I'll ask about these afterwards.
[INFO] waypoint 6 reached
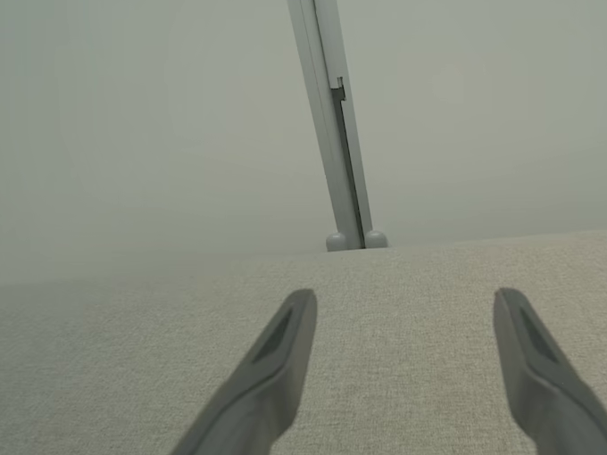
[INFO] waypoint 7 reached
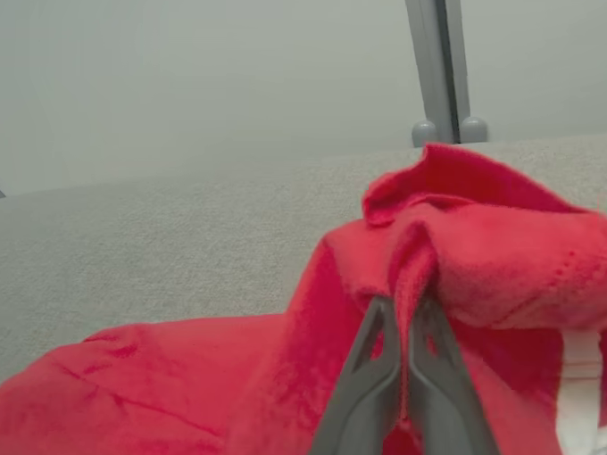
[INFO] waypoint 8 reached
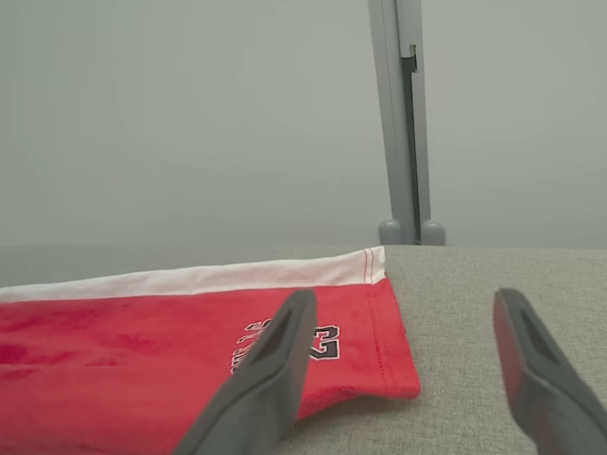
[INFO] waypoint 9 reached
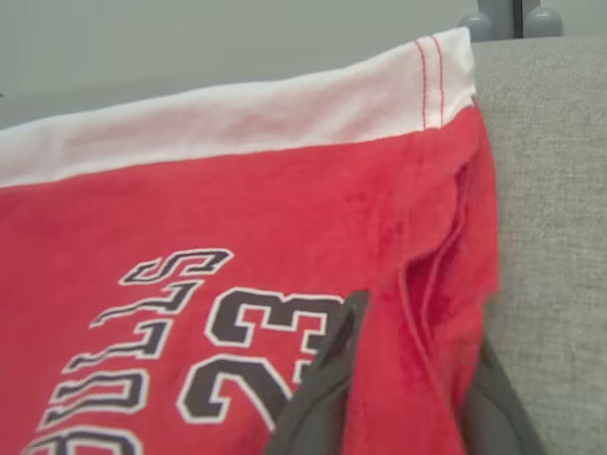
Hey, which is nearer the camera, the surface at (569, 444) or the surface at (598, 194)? surface at (569, 444)
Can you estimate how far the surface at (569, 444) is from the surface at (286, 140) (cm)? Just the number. 11.2
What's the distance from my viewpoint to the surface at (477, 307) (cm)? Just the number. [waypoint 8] 28.5
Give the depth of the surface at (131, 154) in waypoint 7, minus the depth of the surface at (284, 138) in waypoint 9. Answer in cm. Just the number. 75.1
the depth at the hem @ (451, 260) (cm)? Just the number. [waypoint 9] 9.1
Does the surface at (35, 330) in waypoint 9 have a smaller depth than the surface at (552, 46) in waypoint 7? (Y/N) Y
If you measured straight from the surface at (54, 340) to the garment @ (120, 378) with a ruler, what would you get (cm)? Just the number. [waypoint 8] 7.6
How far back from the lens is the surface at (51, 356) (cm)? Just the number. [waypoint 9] 11.0
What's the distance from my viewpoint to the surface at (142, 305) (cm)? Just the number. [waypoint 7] 26.8
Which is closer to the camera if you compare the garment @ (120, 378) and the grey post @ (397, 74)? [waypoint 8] garment
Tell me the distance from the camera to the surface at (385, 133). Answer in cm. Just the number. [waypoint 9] 13.2
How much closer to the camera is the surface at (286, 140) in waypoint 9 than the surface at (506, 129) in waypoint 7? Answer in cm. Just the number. 45.7
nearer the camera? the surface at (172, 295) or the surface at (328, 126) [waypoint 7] surface at (172, 295)
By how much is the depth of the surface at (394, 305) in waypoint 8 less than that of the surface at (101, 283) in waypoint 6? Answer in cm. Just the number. 24.9
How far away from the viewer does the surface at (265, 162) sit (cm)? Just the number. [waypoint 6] 78.7
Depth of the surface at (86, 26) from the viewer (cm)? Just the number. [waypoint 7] 74.5
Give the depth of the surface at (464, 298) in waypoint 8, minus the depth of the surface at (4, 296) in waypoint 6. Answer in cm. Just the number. -26.5
